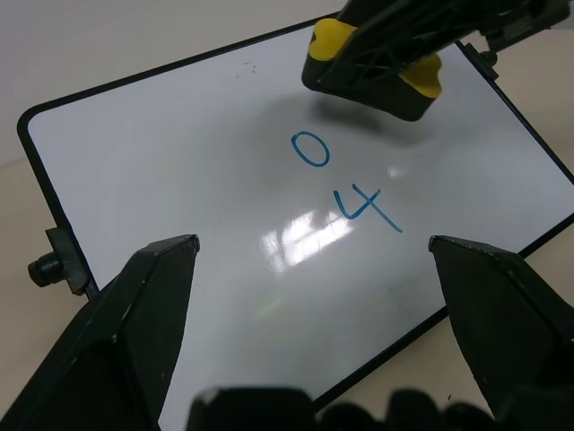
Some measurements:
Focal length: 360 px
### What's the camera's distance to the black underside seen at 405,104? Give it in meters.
0.174

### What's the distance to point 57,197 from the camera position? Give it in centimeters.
17.3

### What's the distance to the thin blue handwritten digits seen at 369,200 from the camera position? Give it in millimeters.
201

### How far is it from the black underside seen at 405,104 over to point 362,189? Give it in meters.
0.051

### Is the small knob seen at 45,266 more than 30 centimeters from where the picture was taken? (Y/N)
N

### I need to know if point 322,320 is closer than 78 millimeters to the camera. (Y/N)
N

